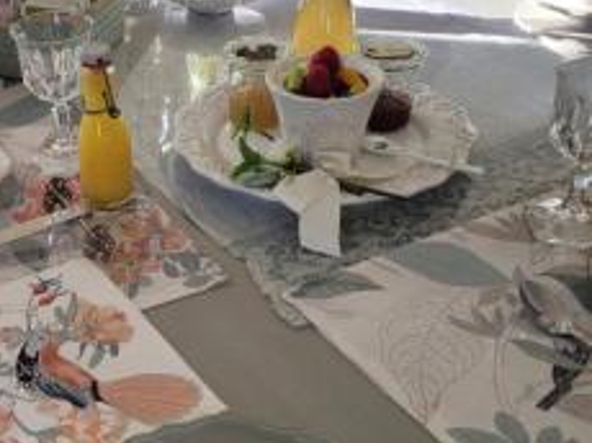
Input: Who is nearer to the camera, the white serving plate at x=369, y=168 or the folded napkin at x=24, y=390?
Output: The folded napkin
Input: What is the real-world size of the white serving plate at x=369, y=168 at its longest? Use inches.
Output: About 9.7 inches
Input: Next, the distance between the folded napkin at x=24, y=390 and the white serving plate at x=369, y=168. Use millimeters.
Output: About 360 millimeters
